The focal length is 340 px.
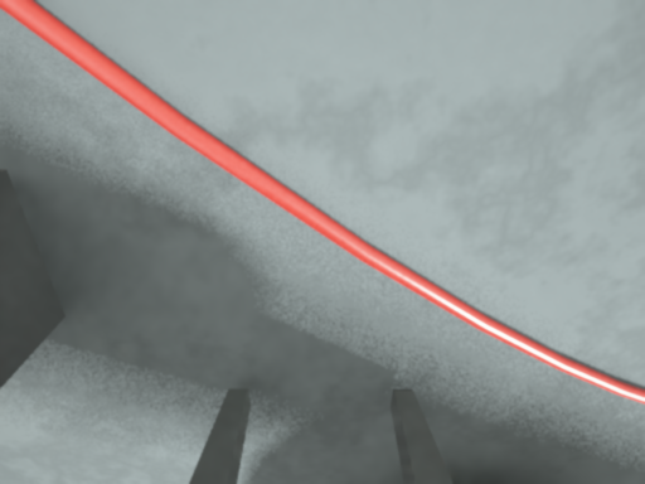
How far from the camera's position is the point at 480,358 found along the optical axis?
11.4cm

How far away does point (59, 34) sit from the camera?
0.204 feet

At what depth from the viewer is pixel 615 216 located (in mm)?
87

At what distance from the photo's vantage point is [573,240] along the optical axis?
0.091 meters

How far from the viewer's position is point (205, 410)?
4.99 inches

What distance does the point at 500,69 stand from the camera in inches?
2.75

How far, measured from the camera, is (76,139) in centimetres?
7.6

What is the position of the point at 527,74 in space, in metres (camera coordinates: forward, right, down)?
(0.070, 0.042, -0.034)

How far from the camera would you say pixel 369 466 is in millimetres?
148

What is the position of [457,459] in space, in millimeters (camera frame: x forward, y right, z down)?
(146, 57, 92)

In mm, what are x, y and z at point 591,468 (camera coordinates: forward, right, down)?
(151, 118, 99)

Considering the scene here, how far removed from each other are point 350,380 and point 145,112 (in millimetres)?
100

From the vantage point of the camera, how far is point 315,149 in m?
0.078
